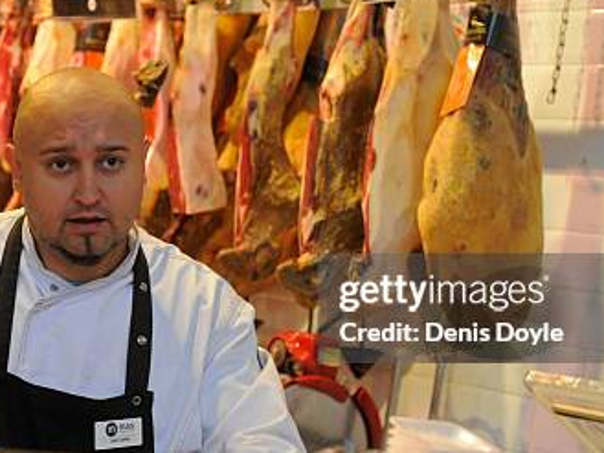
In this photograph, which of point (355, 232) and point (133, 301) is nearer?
point (133, 301)

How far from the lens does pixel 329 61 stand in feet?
14.0

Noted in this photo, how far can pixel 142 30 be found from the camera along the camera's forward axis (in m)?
4.74

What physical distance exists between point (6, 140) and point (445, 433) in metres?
2.35

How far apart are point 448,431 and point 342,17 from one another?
5.38 feet

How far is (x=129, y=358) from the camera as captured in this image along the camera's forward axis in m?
3.01

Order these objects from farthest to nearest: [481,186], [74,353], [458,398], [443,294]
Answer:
[458,398] > [481,186] > [74,353] > [443,294]

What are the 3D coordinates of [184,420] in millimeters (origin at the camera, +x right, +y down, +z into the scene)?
(-256, 423, 2973)

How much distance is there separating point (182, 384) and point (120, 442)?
0.62 ft

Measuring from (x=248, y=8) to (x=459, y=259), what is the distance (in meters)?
1.58

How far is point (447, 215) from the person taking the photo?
357 cm

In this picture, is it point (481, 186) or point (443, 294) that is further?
point (481, 186)

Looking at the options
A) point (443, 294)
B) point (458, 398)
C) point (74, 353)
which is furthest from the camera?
point (458, 398)

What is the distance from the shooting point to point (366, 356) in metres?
1.88

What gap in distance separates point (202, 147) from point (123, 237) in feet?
4.42

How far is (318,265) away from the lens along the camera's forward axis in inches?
153

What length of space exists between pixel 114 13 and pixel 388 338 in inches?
116

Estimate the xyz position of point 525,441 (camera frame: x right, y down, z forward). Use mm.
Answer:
(660, 634, 4106)

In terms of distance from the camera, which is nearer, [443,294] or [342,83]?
[443,294]

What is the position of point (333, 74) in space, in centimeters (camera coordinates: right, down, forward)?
(9, -44, 397)

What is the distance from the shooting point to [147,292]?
309 cm

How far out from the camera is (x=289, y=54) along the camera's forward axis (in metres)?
4.27

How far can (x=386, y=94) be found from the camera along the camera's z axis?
3.79 m
